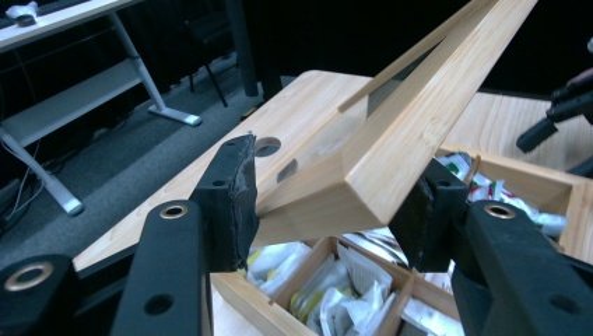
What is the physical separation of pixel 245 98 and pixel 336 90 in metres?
1.535

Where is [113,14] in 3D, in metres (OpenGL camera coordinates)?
(-0.962, 0.811, -1.594)

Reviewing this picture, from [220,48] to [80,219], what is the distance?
169.1 centimetres

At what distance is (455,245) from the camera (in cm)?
7.7

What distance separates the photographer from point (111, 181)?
1588 mm

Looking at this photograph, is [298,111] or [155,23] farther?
[155,23]

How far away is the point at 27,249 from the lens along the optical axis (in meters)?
1.323

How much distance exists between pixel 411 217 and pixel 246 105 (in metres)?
1.919

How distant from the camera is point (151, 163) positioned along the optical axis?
5.420ft

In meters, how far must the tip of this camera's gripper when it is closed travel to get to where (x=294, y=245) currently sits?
0.168

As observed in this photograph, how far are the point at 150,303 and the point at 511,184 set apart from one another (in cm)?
30.9

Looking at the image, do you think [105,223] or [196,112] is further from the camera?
[196,112]

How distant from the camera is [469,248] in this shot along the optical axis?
71 mm

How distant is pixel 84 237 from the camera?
1321 mm

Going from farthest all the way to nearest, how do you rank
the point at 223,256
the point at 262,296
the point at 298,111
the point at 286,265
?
1. the point at 298,111
2. the point at 286,265
3. the point at 262,296
4. the point at 223,256

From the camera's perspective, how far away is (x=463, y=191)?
0.077 metres

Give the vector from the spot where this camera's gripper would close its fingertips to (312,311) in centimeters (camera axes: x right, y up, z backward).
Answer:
(0.2, -9.7, -10.5)

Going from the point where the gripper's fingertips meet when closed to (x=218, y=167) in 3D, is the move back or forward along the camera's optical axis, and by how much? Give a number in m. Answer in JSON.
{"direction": "back", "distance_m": 0.022}

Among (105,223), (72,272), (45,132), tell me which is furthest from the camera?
(45,132)

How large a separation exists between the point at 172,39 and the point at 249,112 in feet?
2.846

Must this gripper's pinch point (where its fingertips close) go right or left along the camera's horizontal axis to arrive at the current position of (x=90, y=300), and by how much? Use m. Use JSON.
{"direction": "left", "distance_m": 0.052}

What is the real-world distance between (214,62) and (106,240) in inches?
96.29

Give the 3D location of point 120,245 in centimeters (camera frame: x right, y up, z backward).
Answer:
(-21.3, -9.6, -36.8)

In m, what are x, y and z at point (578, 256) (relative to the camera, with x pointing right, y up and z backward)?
(0.183, -0.058, -0.195)

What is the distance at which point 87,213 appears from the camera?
143.2cm

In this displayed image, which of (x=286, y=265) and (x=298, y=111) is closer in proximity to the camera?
(x=286, y=265)

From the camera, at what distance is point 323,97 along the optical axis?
0.549m
